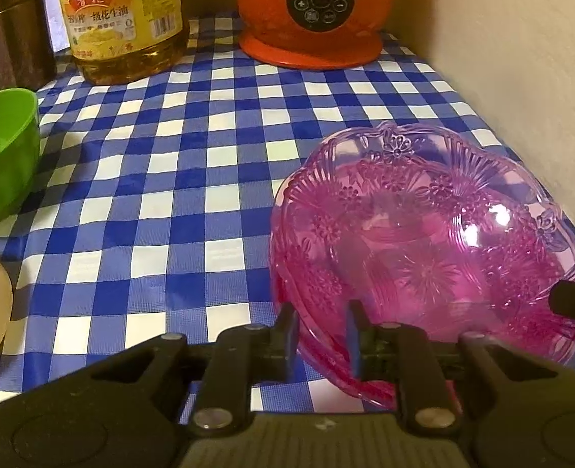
**The pink bowl at 428,241 and the checked cloth at 172,160: which is further from the camera?**
Between the pink bowl at 428,241 and the checked cloth at 172,160, the greater distance from the camera belongs to the checked cloth.

**What's the length of the vector from the point at 201,266 to the checked cloth at 172,160? Report lengths in cm.**
Between the point at 201,266 and the checked cloth at 172,160, the distance is 12.3 centimetres.

**What's the 3D distance the pink bowl at 428,241 to the blue-checked tablecloth at 213,160? Report lengths in cm.**
The distance of the pink bowl at 428,241 from the blue-checked tablecloth at 213,160 is about 19.9 centimetres.

**Please compute the straight-line distance between the point at 67,285 and the point at 246,166. Report lengths in cm.**
The point at 246,166 lies at a distance from the point at 67,285 of about 17.8 centimetres.

**What distance separates the point at 79,351 from the camera? Report lengths in cm.**
The distance between the lens and the point at 79,351 is 21.0 centimetres.

